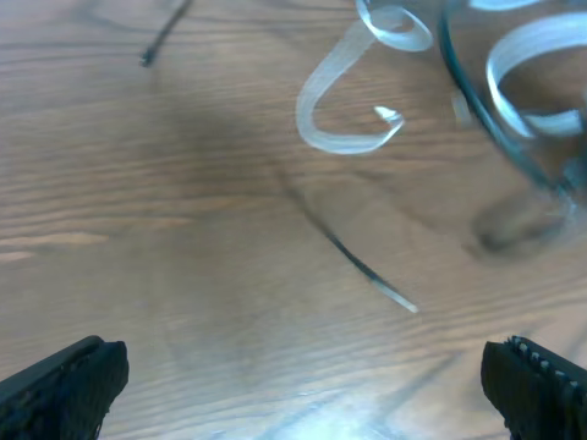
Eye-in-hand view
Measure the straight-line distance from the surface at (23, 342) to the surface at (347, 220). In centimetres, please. 29.4 centimetres
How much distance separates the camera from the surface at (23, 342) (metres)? 0.326 metres
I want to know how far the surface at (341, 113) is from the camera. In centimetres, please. 41.9 centimetres
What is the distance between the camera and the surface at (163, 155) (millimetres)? 385 millimetres
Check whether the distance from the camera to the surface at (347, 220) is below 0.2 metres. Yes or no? no
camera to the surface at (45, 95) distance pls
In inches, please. 15.4 inches
